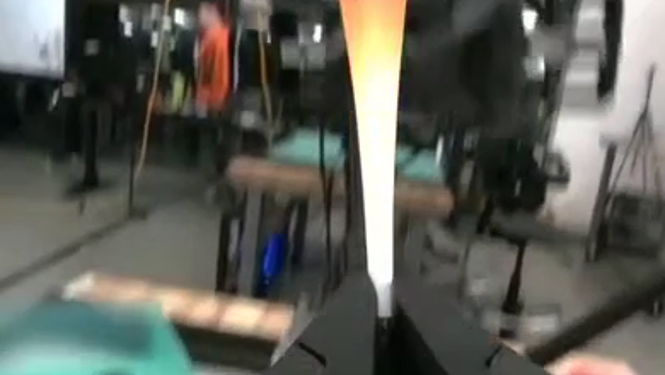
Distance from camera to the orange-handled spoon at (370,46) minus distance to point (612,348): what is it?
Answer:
-2.50 m.
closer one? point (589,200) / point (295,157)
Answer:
Point (295,157).
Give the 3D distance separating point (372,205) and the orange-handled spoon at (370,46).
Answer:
0.03 m.
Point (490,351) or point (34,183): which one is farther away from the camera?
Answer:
Point (34,183).
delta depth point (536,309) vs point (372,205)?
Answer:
2.68 m.
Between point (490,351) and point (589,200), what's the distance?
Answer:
4.57 m.
